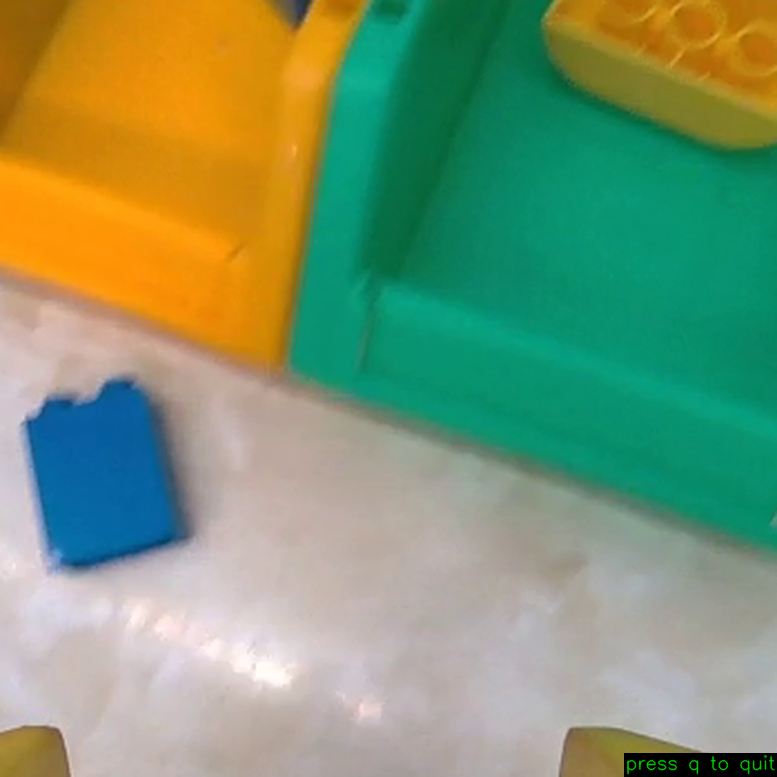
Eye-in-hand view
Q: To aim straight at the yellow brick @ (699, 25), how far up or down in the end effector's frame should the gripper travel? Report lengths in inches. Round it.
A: 3 up
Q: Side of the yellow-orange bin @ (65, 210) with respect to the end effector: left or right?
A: left
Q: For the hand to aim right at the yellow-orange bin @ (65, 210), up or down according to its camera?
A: up
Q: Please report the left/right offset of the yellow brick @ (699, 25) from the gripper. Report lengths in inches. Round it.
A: 4 right
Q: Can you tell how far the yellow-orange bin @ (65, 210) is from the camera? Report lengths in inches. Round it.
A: 8
